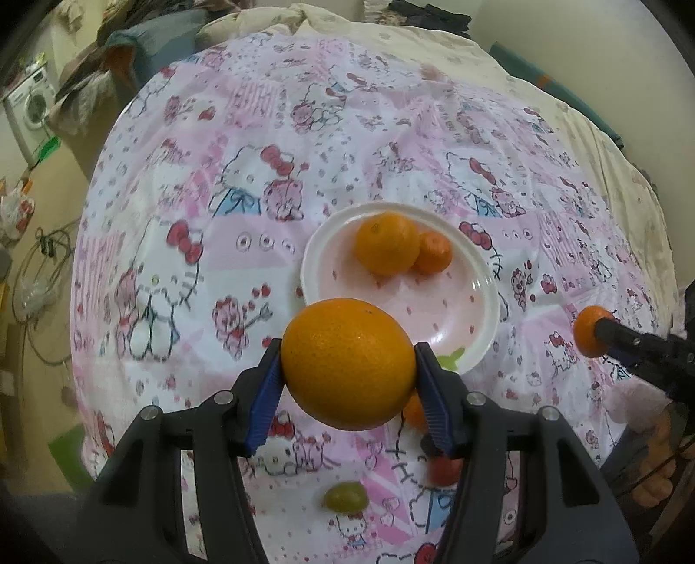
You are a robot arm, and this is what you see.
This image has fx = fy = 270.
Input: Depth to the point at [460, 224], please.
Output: Approximately 0.311 m.
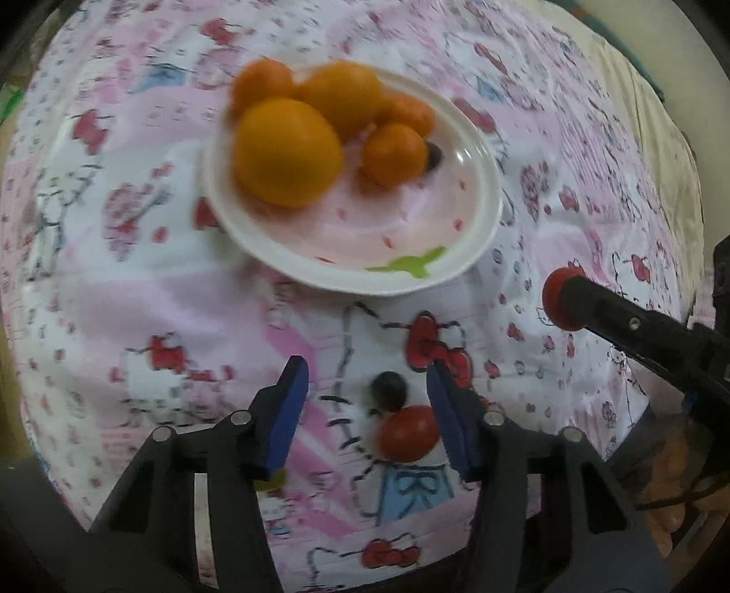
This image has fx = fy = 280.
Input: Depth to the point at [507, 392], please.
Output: Approximately 0.167 m.
